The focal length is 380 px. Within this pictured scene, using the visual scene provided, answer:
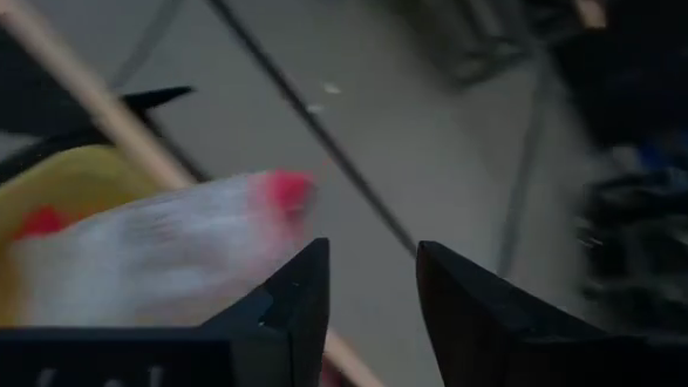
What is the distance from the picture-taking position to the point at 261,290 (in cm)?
7.2

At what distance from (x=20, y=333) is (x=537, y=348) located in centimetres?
6.0

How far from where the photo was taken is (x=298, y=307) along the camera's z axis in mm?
65

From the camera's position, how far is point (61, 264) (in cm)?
16.8

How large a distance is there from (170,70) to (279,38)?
508 millimetres

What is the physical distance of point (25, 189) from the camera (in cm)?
15.8

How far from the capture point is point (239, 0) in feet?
4.766

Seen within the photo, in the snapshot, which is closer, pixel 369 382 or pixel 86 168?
pixel 86 168

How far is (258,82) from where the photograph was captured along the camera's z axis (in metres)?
1.400

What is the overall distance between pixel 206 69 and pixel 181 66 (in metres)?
0.085

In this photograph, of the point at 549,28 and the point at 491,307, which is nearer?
the point at 491,307

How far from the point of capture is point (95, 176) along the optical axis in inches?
7.06

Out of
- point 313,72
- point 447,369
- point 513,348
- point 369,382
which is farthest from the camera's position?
point 313,72

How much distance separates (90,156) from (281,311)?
6.28 inches

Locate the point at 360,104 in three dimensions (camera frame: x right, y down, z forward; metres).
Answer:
(0.075, -0.407, 1.747)

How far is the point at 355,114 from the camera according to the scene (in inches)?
67.25

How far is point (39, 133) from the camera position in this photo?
0.170 m

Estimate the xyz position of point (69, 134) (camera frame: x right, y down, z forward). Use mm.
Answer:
(-129, -28, 177)

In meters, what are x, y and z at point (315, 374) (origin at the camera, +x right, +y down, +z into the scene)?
(-0.006, 0.040, 0.084)

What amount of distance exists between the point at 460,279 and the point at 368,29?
6.842ft

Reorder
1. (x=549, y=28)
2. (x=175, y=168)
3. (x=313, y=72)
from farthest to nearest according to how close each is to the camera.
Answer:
(x=549, y=28) → (x=313, y=72) → (x=175, y=168)

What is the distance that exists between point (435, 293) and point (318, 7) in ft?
6.195

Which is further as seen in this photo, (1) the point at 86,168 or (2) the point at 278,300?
(1) the point at 86,168
